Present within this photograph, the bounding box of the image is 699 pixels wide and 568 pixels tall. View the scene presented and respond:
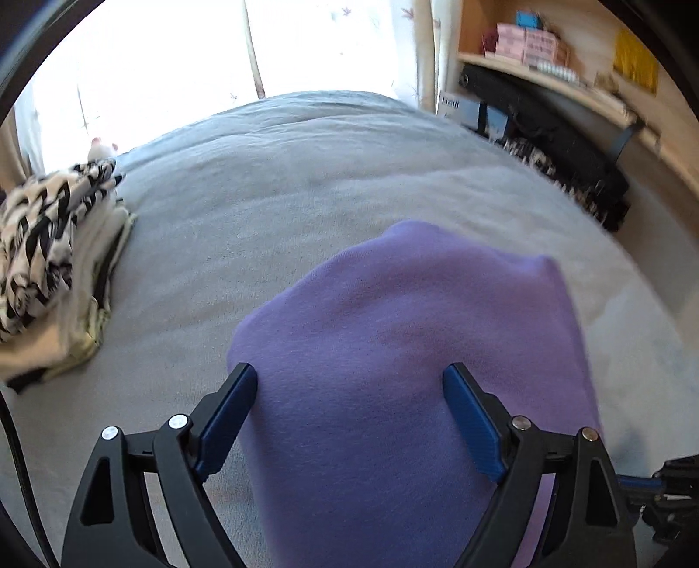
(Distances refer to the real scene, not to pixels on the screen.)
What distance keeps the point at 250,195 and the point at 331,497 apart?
1.203 feet

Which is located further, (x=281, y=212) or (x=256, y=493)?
(x=281, y=212)

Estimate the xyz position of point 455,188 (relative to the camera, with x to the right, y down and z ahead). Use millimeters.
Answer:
(168, -169, 374)

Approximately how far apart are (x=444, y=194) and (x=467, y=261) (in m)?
0.265

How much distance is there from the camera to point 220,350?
19.9 centimetres

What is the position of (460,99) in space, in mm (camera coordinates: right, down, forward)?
(476, -834, 842)

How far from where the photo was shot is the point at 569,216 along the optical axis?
0.346m

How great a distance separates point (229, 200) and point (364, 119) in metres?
0.421

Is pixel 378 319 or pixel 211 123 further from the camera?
pixel 211 123

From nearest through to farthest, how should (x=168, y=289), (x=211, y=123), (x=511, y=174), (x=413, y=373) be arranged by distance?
(x=413, y=373)
(x=168, y=289)
(x=511, y=174)
(x=211, y=123)

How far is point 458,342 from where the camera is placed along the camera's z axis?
0.371 feet

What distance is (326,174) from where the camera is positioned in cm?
37.7

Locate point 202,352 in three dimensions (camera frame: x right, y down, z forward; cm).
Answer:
(-12.1, 4.7, 19.7)

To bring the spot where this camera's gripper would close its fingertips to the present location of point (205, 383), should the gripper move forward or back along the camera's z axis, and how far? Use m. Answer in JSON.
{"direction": "forward", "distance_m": 0.048}

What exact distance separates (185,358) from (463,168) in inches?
19.92

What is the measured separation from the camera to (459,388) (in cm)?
9.0

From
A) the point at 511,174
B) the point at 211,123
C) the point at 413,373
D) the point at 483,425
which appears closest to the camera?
the point at 483,425

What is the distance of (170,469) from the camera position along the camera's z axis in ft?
0.150

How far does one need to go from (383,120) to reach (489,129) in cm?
56.5

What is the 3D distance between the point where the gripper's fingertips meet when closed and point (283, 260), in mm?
164

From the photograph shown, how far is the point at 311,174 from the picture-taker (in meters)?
0.376

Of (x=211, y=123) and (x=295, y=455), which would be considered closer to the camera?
(x=295, y=455)

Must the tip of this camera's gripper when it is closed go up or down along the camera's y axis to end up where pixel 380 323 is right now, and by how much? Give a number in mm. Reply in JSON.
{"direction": "up", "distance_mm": 23}

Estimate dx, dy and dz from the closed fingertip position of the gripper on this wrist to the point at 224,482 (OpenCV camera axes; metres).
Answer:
(-0.082, 0.089, 0.003)

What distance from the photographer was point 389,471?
79 mm

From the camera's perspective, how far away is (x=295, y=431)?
9.0 centimetres
